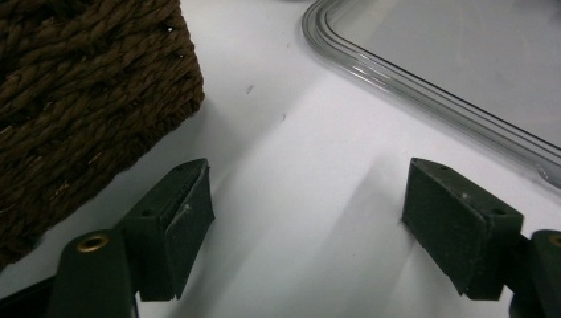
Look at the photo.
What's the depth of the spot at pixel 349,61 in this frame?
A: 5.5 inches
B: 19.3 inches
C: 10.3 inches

A

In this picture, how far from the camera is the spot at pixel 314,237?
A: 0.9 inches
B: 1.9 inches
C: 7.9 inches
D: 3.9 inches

D

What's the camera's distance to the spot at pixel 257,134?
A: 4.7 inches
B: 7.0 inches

A

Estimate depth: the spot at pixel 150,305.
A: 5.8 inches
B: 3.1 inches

B

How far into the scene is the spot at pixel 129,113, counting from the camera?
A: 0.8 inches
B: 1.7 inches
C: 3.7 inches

C

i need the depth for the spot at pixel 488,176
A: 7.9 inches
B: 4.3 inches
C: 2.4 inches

B

